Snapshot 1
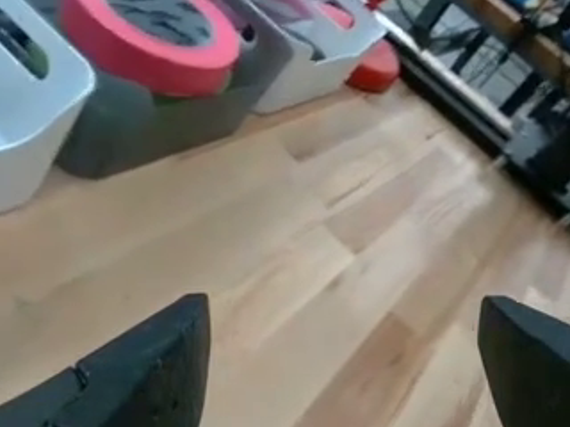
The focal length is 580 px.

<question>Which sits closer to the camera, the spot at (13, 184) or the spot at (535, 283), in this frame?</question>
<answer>spot at (13, 184)</answer>
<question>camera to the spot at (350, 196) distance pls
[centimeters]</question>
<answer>50.0</answer>
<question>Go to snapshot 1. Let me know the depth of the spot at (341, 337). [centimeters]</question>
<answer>37.5</answer>
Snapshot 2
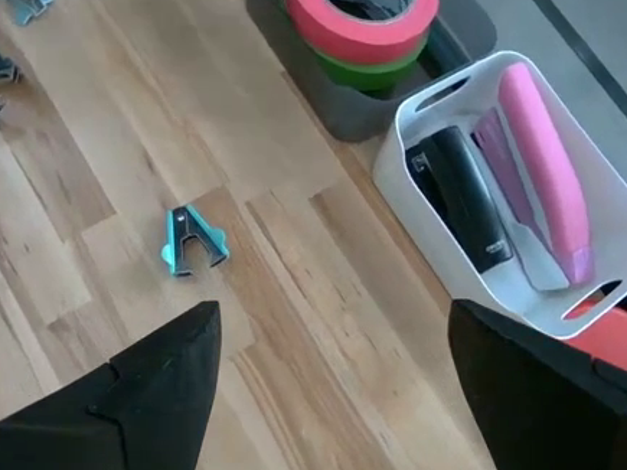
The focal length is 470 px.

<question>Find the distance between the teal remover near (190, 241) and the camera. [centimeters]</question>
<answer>35.2</answer>
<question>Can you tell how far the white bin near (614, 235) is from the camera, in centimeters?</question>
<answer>36.9</answer>
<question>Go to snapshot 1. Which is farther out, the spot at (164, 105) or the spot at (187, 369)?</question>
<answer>spot at (164, 105)</answer>
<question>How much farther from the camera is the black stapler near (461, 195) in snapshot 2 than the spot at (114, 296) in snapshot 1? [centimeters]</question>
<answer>6.0</answer>
